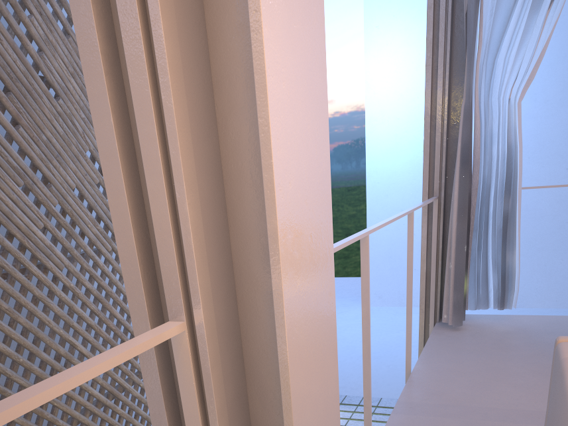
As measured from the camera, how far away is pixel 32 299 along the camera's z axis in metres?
2.50

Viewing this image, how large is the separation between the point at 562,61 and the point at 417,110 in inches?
69.1

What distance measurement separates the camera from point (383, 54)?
8.49 m

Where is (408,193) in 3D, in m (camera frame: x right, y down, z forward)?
(1.79, -0.25, 8.46)

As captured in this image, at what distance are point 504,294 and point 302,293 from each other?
1.84m

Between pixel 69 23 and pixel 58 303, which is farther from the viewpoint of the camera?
pixel 69 23

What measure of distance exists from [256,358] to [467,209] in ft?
5.51

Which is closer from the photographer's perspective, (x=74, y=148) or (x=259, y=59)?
(x=259, y=59)

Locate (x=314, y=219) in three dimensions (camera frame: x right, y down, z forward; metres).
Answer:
(0.03, 0.01, 0.54)

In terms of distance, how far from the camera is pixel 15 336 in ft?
7.39

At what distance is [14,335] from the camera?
2250 millimetres

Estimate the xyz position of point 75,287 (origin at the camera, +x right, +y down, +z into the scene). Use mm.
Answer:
(-1002, 344, 2690)

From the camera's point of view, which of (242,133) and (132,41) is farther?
(242,133)

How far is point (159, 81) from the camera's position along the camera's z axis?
485 millimetres

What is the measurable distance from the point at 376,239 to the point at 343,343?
2.27 meters

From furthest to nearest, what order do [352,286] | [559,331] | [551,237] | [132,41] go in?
[352,286], [551,237], [559,331], [132,41]

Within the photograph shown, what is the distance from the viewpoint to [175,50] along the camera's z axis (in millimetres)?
494

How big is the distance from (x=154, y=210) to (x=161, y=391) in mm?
169

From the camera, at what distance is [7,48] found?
8.42 ft

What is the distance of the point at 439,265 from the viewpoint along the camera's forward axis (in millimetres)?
2237

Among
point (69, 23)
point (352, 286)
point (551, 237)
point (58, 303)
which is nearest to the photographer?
point (58, 303)

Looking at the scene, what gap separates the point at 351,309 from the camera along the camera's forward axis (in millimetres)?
8685

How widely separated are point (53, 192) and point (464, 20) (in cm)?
180
